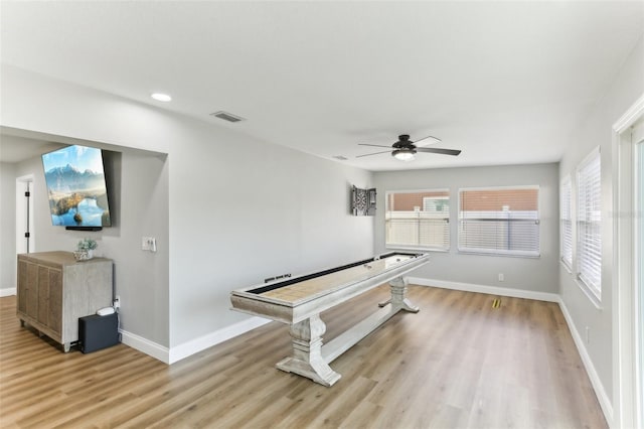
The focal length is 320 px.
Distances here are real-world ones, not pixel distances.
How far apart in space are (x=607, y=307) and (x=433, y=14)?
2.37 meters

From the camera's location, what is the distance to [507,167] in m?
5.95

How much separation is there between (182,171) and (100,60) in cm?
132

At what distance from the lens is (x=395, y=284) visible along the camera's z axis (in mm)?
4863

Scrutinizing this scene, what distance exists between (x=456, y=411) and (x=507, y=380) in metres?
0.79

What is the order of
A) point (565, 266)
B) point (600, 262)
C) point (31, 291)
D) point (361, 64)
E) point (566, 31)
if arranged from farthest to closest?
point (565, 266)
point (31, 291)
point (600, 262)
point (361, 64)
point (566, 31)

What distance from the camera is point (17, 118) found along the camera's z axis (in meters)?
2.22

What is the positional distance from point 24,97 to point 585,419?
466 centimetres

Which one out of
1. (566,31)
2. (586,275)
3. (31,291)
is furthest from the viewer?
(31,291)

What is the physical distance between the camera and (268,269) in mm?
4359

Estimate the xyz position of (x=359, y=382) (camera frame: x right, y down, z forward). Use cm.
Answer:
(33, 148, 281)

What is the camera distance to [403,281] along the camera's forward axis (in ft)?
15.8

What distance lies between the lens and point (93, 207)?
3875 millimetres

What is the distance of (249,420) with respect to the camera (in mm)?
2291

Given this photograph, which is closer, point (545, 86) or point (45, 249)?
point (545, 86)

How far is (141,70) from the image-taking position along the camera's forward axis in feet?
7.45

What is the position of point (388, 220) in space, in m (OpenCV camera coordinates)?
(1.56, 0.13, 7.39)

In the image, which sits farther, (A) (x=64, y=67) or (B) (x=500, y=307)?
(B) (x=500, y=307)

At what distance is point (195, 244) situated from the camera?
343 cm

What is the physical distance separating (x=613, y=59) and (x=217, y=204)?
3.59 m

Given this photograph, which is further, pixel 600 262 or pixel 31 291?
pixel 31 291

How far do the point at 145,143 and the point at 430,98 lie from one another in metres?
2.63

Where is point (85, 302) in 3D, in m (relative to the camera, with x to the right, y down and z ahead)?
(-2.61, 0.97, 3.50)
